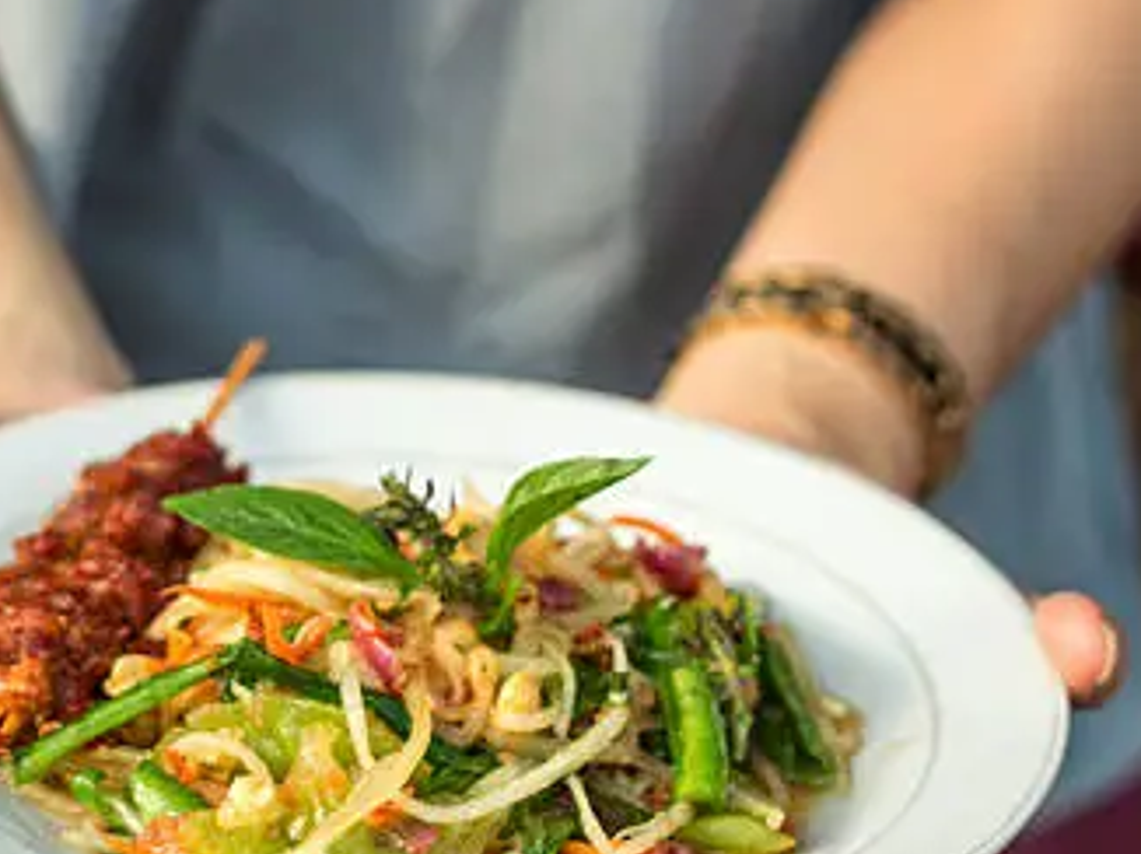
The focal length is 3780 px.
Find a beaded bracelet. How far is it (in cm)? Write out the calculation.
Location: (862, 334)
Edge pixels: (729, 281), (971, 414)
Size in the image = √((971 - 729)² + (414 - 281)²) = 276 px
Actual size ≈ 6.2 cm
Depth = focal length × actual size / size in the image = 3780 × 6.2 / 276 = 84.9 cm
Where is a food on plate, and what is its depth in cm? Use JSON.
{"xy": [390, 701], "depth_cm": 77.1}
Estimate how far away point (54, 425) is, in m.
0.81
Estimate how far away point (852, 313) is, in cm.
85.0
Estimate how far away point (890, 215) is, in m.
0.88
